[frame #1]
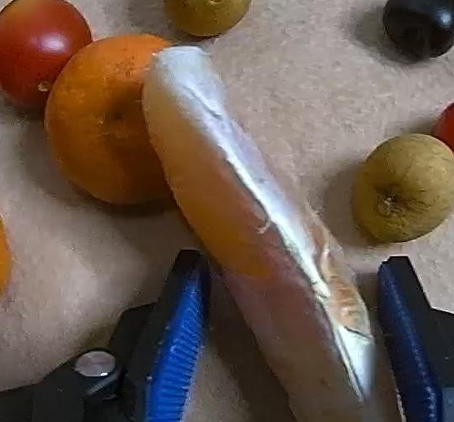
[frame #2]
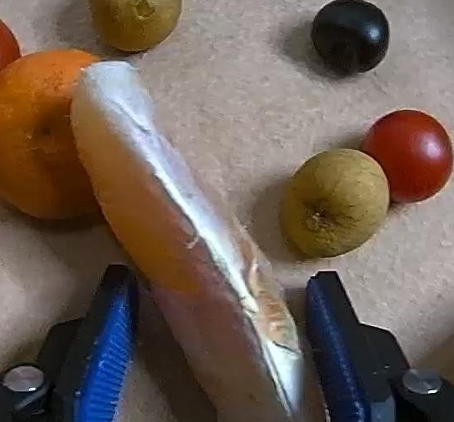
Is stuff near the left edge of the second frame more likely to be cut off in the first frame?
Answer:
No
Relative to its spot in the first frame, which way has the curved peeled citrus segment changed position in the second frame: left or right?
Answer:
Left
